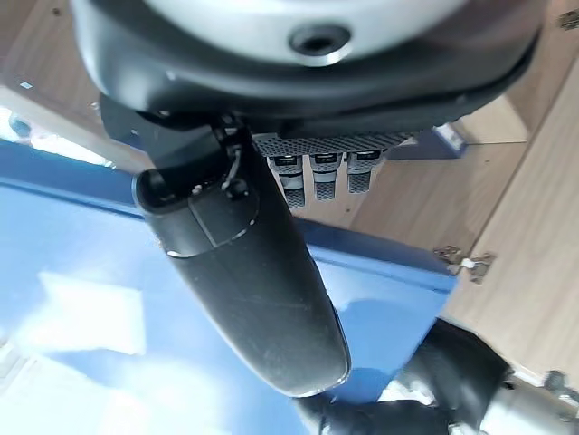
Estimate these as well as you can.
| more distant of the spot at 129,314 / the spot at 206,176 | the spot at 129,314 |
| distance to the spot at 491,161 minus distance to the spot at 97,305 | 30.7 cm |
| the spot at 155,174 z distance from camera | 6.4 cm |
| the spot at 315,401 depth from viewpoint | 22.0 cm |
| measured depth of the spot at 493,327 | 42.2 cm |
